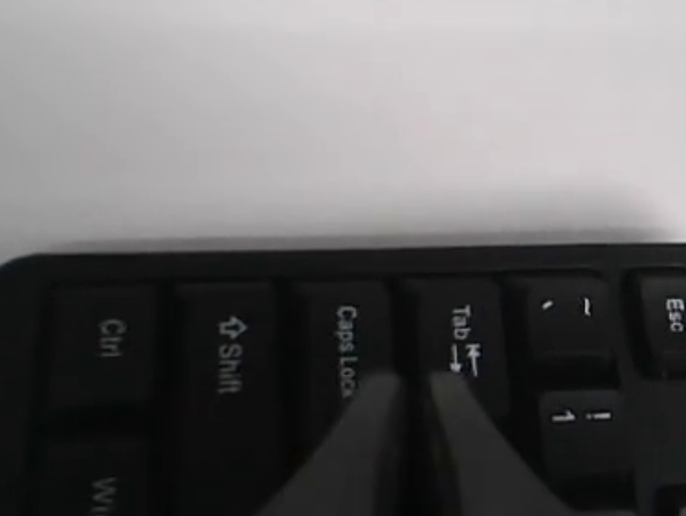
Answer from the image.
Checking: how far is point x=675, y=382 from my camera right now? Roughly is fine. 15 cm.
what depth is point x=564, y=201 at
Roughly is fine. 18 cm.
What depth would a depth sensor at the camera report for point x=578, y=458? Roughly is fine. 14 cm.
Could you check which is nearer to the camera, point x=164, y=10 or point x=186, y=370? Point x=186, y=370.
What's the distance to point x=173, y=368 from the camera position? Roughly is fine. 15 cm.
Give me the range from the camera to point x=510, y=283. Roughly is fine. 16 cm.
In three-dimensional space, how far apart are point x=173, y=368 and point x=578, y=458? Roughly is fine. 7 cm.
